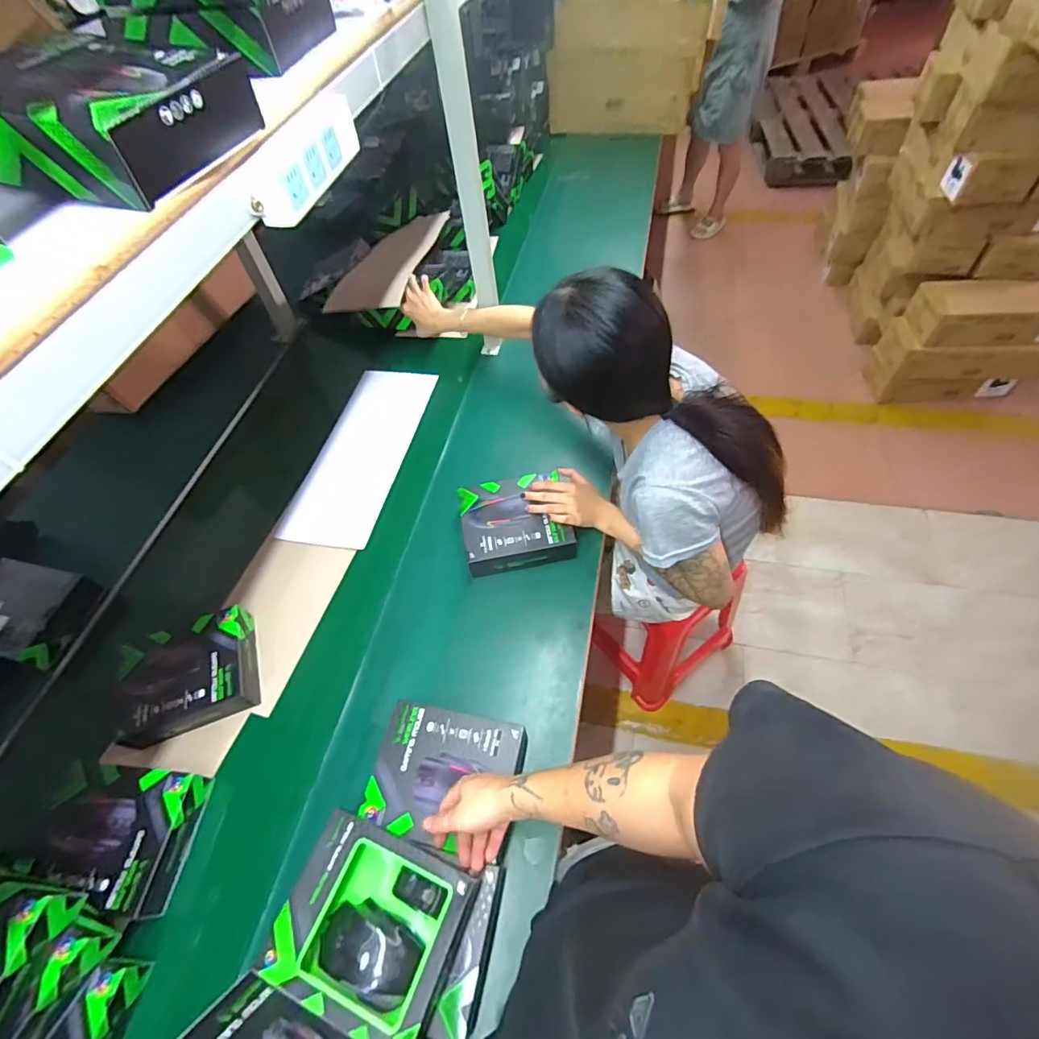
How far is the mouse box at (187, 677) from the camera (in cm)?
79.4
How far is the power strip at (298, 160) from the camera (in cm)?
51.1
